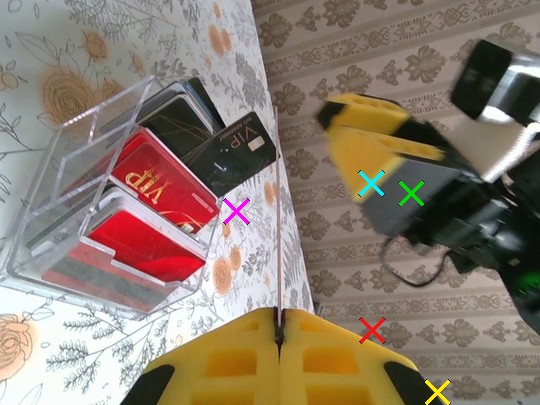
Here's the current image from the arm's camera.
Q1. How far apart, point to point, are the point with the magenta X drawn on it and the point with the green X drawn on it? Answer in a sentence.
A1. From the point with the magenta X drawn on it to the point with the green X drawn on it it is 0.267 meters.

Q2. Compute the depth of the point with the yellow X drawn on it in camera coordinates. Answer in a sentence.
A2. The point with the yellow X drawn on it is at a depth of 0.757 meters.

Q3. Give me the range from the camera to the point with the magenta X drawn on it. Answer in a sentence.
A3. The point with the magenta X drawn on it is at a depth of 0.425 meters.

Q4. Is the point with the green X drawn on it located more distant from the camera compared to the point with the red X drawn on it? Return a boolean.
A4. false

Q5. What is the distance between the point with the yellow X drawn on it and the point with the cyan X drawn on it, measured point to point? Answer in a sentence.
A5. The estimated distance from the point with the cyan X drawn on it to the point with the yellow X drawn on it is 0.799 meters.

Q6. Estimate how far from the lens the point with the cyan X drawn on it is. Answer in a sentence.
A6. The distance from the camera to the point with the cyan X drawn on it is 0.182 meters.

